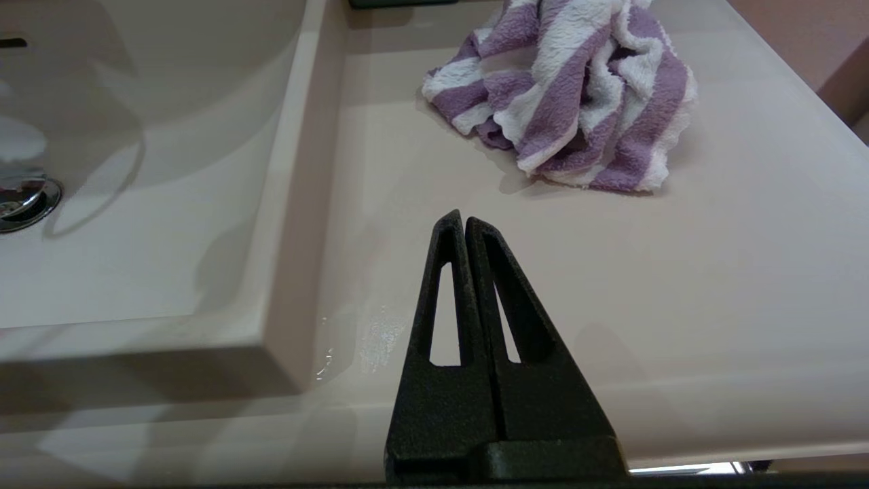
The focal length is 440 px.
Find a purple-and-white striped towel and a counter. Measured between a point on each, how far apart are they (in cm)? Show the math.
Purple-and-white striped towel: pixel (570, 102), depth ≈ 23.8 cm
Counter: pixel (678, 272), depth ≈ 23.4 cm
Difference in the image plane ≈ 10.9 cm
Depth difference = 23.8 - 23.4 = 0.4 cm
Distance = √(difference in the image plane² + depth difference²) = √(10.9² + 0.4²) = 10.9 cm
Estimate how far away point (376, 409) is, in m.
0.206
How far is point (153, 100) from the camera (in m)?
0.396
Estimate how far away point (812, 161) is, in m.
0.271
